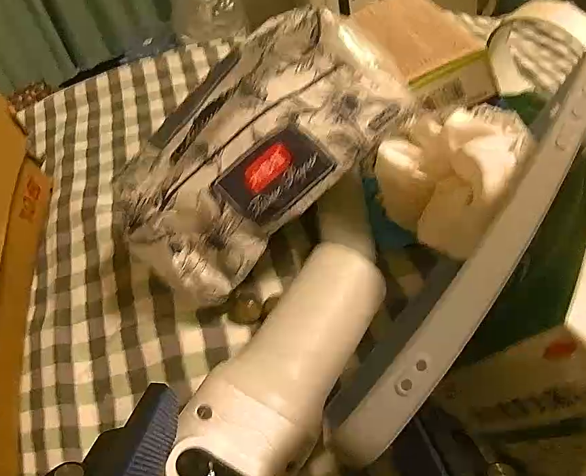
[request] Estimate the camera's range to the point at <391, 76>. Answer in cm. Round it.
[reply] 14 cm
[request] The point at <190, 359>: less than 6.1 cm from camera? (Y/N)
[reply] N
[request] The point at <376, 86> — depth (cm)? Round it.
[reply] 14 cm
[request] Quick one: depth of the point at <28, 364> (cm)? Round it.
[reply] 16 cm
